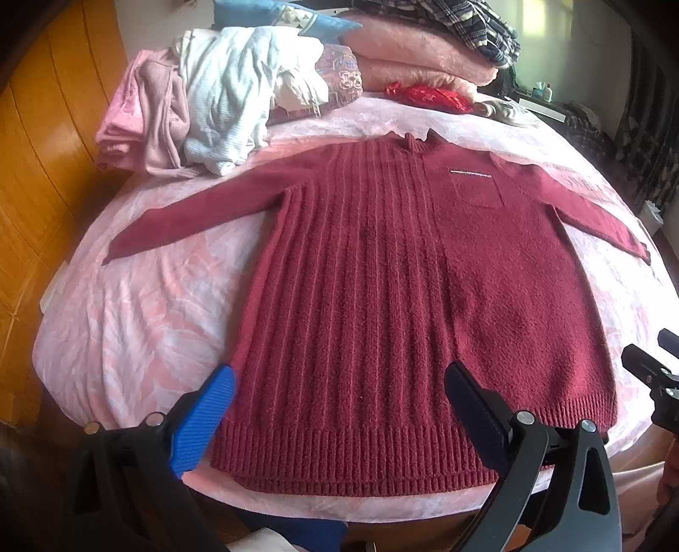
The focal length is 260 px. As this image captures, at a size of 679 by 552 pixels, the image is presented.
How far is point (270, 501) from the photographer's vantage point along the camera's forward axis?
0.174 m

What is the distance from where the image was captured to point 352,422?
0.684ft

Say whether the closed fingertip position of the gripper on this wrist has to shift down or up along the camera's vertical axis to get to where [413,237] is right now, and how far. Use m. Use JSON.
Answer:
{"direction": "up", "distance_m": 0.101}

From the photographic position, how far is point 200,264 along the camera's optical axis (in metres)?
0.342

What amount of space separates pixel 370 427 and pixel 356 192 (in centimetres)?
32.0

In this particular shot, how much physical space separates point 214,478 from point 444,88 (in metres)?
1.129

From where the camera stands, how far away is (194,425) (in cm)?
7.0

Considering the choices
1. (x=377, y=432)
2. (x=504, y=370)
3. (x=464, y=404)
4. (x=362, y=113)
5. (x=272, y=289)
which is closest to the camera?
(x=464, y=404)

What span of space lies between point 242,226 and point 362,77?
81.0cm

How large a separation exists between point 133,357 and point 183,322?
9.5cm

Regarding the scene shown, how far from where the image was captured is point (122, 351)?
26.6cm

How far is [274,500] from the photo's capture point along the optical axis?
17.5 centimetres

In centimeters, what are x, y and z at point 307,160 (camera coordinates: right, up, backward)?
(-5.8, 24.2, -45.1)

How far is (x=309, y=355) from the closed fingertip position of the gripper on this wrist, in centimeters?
12.9

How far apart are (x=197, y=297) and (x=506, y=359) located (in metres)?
0.380

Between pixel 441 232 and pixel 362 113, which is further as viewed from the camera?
pixel 362 113

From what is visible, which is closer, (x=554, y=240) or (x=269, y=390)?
(x=269, y=390)

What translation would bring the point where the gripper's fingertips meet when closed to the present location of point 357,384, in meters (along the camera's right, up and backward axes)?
(0.018, -0.054, -0.100)

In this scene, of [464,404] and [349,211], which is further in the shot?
[349,211]

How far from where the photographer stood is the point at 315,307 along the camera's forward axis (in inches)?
11.07

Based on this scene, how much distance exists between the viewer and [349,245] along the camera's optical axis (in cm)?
32.3

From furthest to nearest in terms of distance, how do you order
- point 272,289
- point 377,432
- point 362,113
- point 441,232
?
1. point 362,113
2. point 441,232
3. point 272,289
4. point 377,432

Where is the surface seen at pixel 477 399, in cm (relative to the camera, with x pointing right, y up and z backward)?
(5.0, -4.0, -7.8)

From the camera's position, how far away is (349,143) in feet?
1.577

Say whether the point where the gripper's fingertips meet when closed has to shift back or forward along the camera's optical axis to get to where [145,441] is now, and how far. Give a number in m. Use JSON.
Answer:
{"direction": "back", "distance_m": 0.079}

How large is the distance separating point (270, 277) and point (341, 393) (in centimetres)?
15.7

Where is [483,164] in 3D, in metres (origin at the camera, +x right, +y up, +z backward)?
(0.286, 0.243, -0.415)
